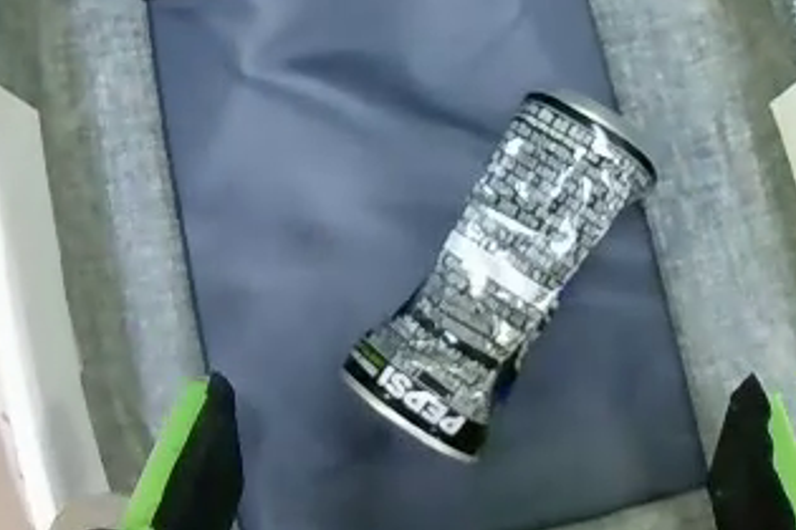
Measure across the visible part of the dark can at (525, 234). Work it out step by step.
True span ≈ 10.7 cm
Endpoints: (399, 425), (605, 116)
Apparent span = √((605 − 399)² + (425 − 116)²) = 371 px
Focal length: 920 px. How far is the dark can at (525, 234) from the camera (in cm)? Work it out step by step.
Depth = focal length × true span ÷ apparent span = 920 × 10.7 ÷ 371 = 26.5 cm
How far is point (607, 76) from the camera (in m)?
0.313
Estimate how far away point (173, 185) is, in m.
0.309
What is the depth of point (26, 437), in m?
0.203
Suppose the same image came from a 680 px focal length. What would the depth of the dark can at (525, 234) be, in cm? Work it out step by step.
Depth = focal length × true span ÷ apparent span = 680 × 10.7 ÷ 371 = 19.6 cm
